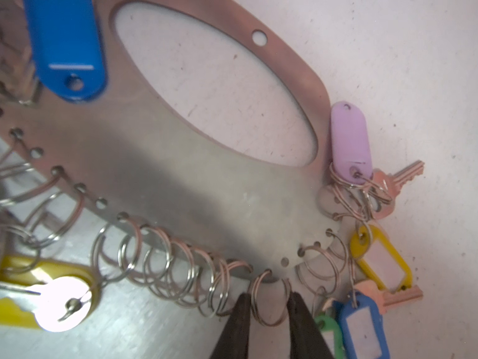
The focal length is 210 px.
Depth reading at the small silver key at pixel 58,301?
Answer: 8.1 centimeters
distance from camera to the blue tag at pixel 360,321?
Answer: 11.3 centimeters
I need the length of the purple tag at pixel 352,156.
Answer: 4.6 centimeters
